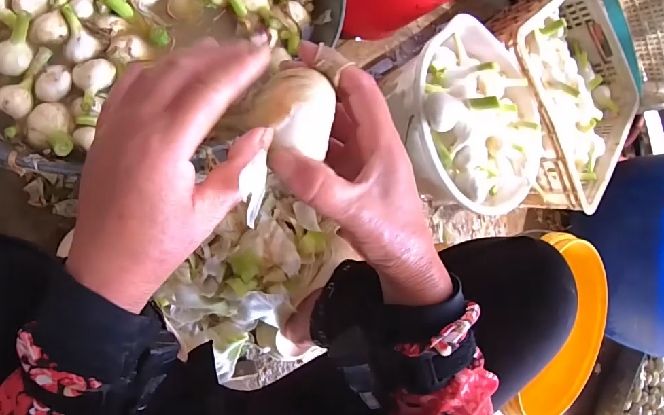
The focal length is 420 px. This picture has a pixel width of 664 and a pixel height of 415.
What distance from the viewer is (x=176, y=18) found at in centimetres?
47.6

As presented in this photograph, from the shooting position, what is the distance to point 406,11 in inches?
26.00

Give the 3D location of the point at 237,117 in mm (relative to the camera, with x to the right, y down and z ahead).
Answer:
(-56, -56, 249)

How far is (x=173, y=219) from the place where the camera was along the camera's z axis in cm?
19.1

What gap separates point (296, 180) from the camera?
9.20 inches

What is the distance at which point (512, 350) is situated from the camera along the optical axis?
0.343 meters

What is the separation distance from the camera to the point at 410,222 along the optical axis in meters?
0.261

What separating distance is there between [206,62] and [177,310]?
45.5 cm

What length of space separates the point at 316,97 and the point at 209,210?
94 mm

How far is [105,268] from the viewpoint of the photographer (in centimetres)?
18.2

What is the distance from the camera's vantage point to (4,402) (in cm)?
17.0

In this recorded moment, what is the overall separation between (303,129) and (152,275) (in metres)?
0.119

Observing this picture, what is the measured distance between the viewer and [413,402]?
28.6 cm

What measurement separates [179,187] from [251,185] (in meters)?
0.041

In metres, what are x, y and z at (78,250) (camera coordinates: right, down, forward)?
(-0.132, 0.021, 0.188)

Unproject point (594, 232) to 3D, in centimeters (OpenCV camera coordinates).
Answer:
(72.8, 4.7, 96.9)
